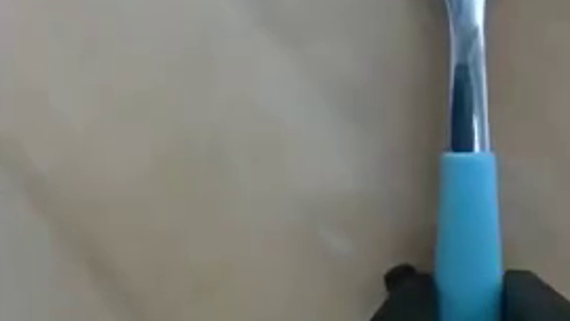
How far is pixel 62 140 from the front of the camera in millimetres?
117

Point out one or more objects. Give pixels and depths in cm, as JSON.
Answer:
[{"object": "blue-handled spoon", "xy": [465, 70], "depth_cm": 9.6}]

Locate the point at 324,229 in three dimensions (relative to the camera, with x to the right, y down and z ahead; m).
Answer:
(0.006, 0.011, 0.109)

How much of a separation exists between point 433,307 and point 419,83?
0.034m

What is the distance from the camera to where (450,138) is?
9.8 cm

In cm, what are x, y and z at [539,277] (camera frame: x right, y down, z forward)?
(4.0, 1.8, 10.2)

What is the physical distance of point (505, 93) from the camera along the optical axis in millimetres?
101

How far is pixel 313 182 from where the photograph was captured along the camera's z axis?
10.9cm

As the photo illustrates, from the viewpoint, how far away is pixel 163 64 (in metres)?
0.113

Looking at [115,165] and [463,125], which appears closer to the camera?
[463,125]

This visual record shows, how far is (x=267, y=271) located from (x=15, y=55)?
0.169 ft

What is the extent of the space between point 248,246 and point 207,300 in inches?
0.45

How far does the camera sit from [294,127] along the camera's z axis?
0.357ft

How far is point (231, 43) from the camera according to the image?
11.0cm

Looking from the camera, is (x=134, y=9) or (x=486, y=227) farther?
(x=134, y=9)

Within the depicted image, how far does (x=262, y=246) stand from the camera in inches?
4.40

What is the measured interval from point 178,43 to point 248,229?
0.031 m
